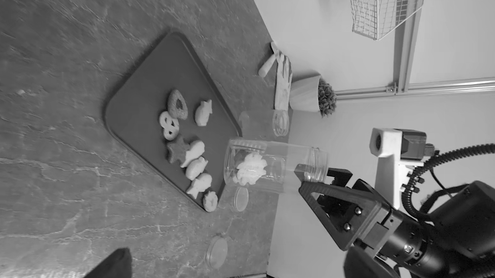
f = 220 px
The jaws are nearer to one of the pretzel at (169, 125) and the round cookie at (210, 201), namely the pretzel.
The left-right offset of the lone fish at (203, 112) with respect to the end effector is 5.6cm to the left.
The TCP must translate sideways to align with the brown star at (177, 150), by 9.5cm to the left.
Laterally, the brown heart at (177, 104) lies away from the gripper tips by 9.6cm to the left.
